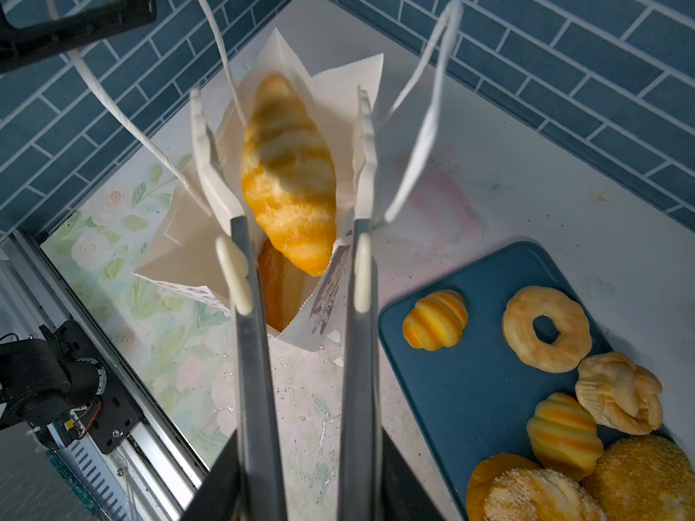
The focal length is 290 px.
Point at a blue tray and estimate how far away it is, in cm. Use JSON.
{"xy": [475, 393], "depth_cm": 39.9}
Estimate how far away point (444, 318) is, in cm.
38.0
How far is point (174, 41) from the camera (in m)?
0.52
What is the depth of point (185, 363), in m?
0.45
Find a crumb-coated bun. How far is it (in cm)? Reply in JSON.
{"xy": [640, 483], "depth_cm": 31.6}
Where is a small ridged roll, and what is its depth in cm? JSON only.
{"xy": [568, 447], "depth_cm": 33.8}
